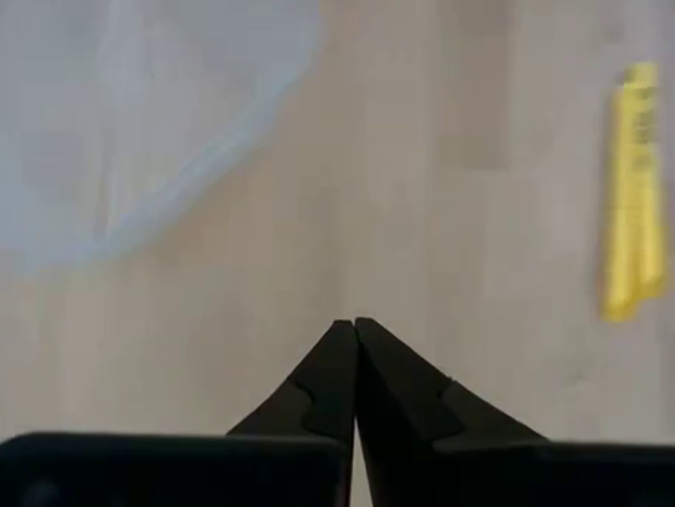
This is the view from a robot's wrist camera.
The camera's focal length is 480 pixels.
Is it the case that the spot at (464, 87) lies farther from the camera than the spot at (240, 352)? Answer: yes
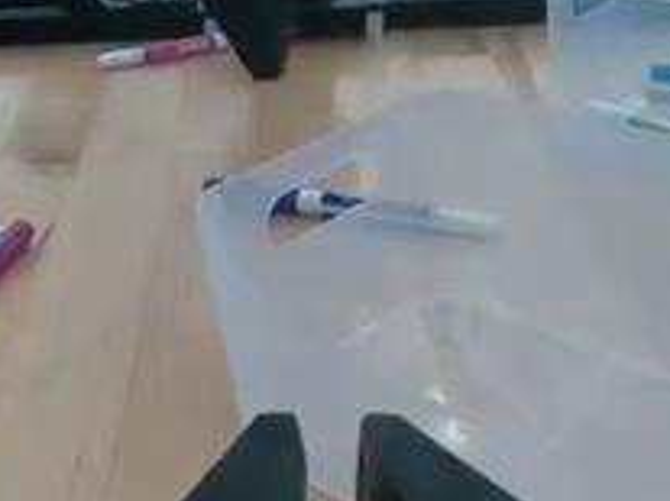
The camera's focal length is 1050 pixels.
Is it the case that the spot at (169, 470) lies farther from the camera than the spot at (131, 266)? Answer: no
